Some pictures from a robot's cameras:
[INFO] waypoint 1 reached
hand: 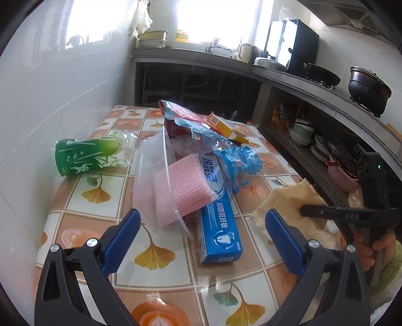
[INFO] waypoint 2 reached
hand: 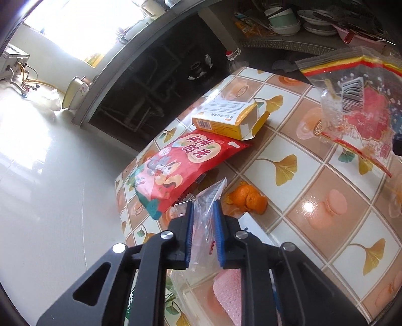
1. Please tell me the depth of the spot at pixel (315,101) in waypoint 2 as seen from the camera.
Estimated at 0.200 m.
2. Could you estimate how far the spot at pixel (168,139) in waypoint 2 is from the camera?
0.410 m.
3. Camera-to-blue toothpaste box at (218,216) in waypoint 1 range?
I'd estimate 0.200 m.
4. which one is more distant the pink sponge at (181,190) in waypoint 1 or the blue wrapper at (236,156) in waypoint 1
The blue wrapper, by depth.
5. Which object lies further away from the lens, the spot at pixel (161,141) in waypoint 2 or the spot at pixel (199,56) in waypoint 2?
I think the spot at pixel (199,56) in waypoint 2.
